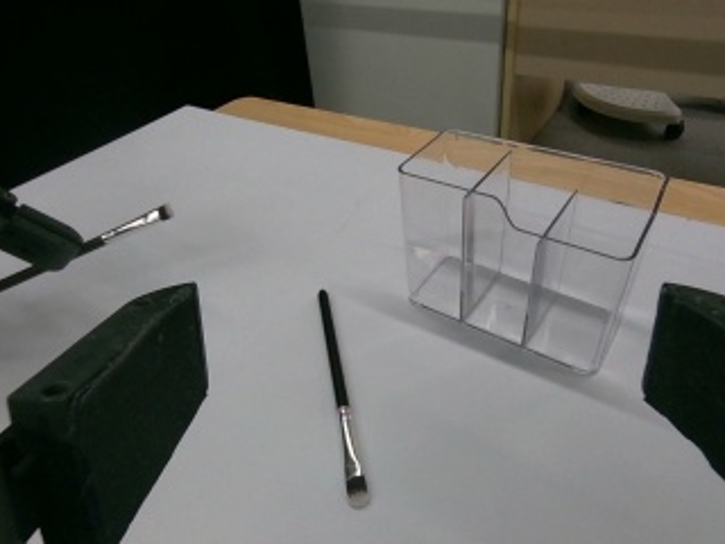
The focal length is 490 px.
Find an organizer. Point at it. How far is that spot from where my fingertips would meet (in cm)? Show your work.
Where the fingertips would meet: at (418, 300), depth ≈ 11.2 cm
Organizer: at (529, 216), depth ≈ 30.9 cm
Forward = object depth - fingertip depth = 30.9 - 11.2 = 19.7 cm
Right of the fingertips ≈ 8.5 cm
Down from the fingertips ≈ -4.1 cm
Straight-line distance = √(forward² + right² + down²) = √(19.7² + 8.5² + (-4.1)²) = 21.8 cm
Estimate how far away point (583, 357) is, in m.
0.272
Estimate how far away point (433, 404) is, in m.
0.272
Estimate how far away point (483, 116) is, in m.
1.571
